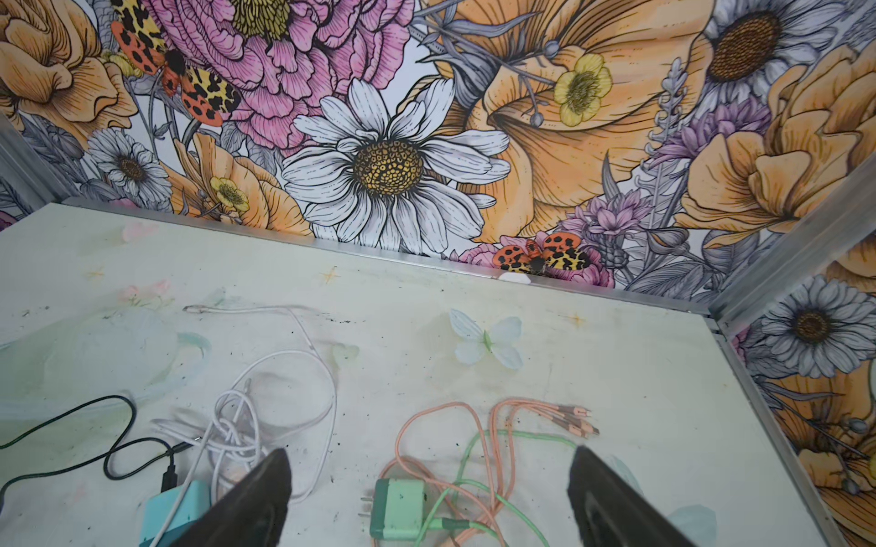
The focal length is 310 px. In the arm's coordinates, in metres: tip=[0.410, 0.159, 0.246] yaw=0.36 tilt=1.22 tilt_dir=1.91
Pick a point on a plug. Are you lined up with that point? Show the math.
Plug: pixel (399, 502)
Where the gripper would land if lowered vertically: (413, 546)
Error right in the image ≈ -0.014 m
Error up in the image ≈ 0.025 m
Image right, in the arm's axes = (cos(yaw), sin(yaw)) = (cos(0.36), sin(0.36)) = (0.936, 0.352)
Image up, in the arm's axes = (-sin(yaw), cos(yaw)) = (-0.352, 0.936)
Move = error right * image right + error up * image up = -0.014 * (0.936, 0.352) + 0.025 * (-0.352, 0.936) = (-0.022, 0.018) m
New position = tip + move = (0.410, 0.159) + (-0.022, 0.018) = (0.388, 0.177) m
Length of the move = sqrt((-0.022)^2 + 0.018^2) = 0.028 m
Lined up (within 0.02 m)? 0.028 >= 0.02, so no
